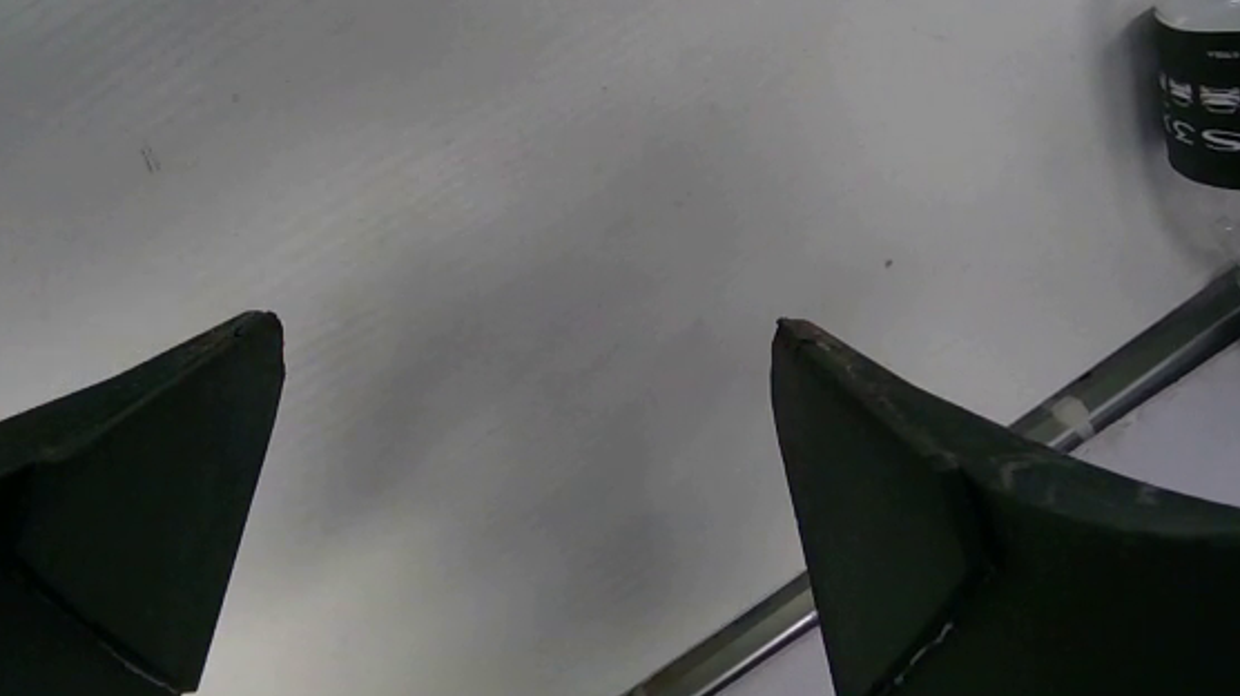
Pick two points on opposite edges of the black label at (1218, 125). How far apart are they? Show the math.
Actual size ≈ 4.0 cm
Opposite edges: (1218, 34), (1218, 186)
Size in the image = 186 - 34 = 152 px
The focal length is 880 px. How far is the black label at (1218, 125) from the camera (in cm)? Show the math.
Depth = focal length × actual size / size in the image = 880 × 4.0 / 152 = 23.2 cm
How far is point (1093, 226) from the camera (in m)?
0.258
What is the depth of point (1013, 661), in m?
0.070
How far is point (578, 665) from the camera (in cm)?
25.7
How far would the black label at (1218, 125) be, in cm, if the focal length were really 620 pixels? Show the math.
Depth = focal length × actual size / size in the image = 620 × 4.0 / 152 = 16.3 cm
